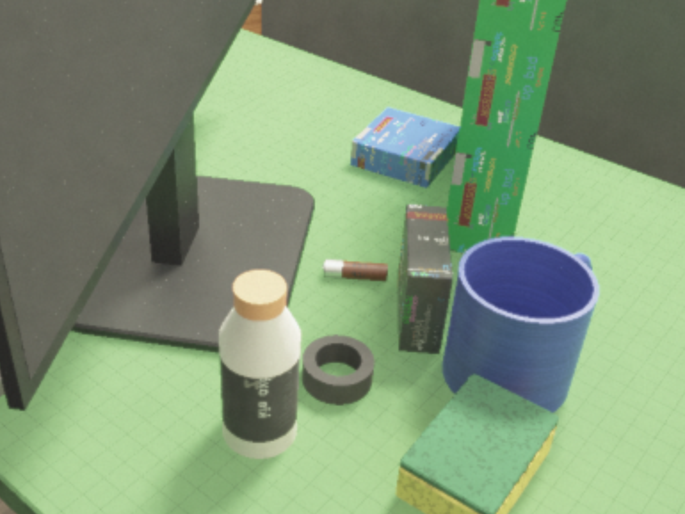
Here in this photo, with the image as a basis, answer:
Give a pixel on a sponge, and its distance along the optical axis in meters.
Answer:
(475, 459), 0.503 meters

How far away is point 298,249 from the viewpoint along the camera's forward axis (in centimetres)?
69.3

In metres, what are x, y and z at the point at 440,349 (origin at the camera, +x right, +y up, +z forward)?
(0.070, -0.066, 0.616)

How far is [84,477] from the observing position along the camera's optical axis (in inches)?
20.13

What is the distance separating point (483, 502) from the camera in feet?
1.572

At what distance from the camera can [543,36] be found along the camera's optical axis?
1.959 ft

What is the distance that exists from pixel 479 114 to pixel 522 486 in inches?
10.75

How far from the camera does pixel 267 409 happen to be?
0.507 meters

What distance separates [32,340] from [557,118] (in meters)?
0.761

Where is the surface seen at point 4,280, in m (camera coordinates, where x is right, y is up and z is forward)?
(-0.138, -0.010, 0.338)

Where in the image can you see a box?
[404, 146]

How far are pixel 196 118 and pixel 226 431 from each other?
442mm

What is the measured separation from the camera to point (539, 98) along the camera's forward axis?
0.625 meters

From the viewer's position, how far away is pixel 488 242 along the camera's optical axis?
1.913ft

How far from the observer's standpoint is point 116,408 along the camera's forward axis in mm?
557
